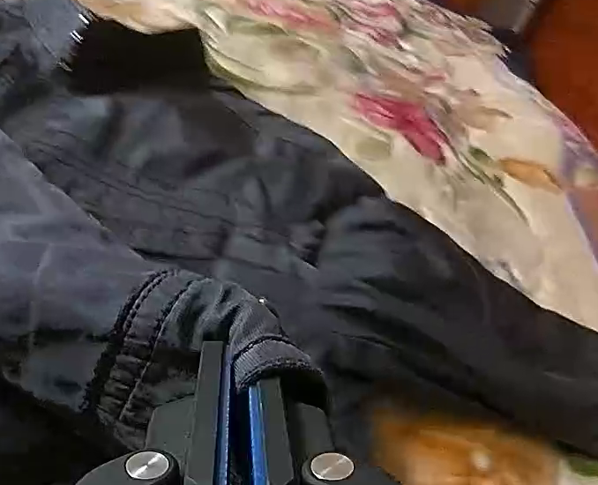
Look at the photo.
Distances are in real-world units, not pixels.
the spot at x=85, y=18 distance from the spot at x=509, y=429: 411 mm
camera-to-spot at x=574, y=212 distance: 590 mm
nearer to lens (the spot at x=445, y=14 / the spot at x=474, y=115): the spot at x=474, y=115
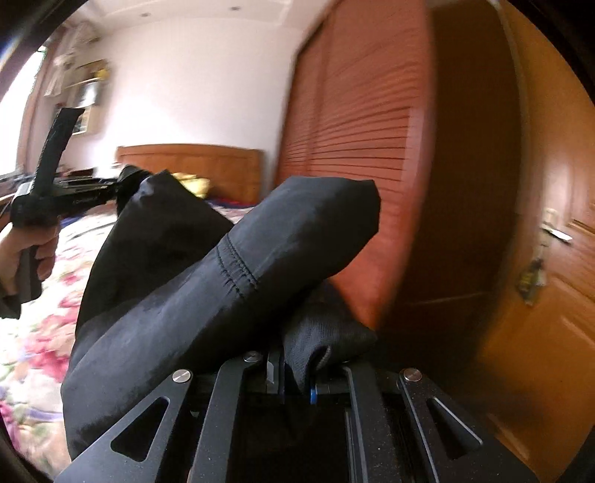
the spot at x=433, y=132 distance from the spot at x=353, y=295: 436 mm
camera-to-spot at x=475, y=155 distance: 385 mm
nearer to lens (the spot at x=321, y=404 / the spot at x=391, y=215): the spot at x=321, y=404
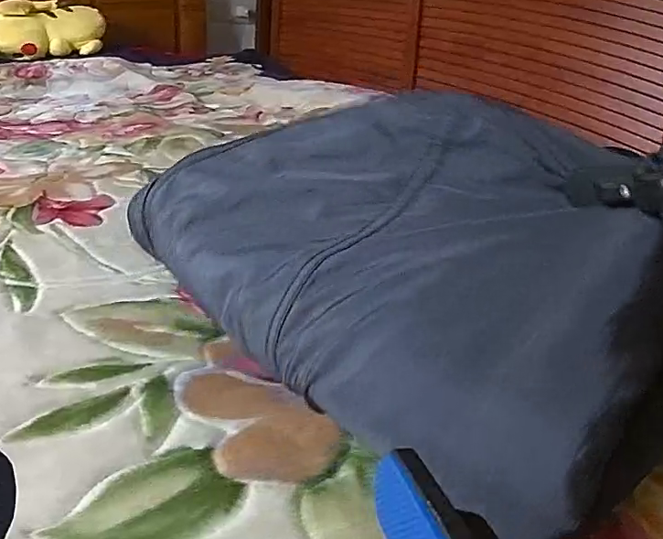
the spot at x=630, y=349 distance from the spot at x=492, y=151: 139 mm
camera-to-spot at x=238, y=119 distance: 1038 mm
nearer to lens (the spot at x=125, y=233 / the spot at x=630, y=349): the spot at x=630, y=349
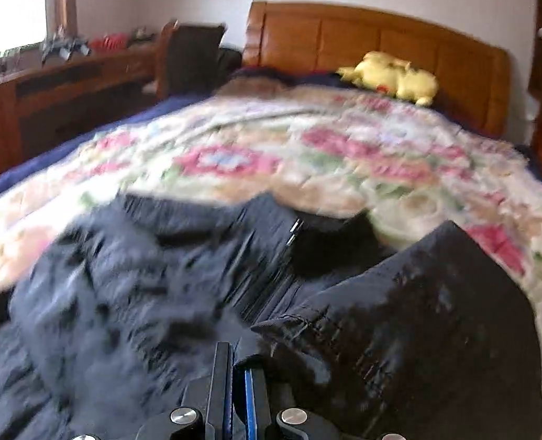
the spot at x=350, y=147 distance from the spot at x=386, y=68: 842 mm
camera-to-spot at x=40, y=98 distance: 1018 mm
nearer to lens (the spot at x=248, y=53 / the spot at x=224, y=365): the spot at x=224, y=365
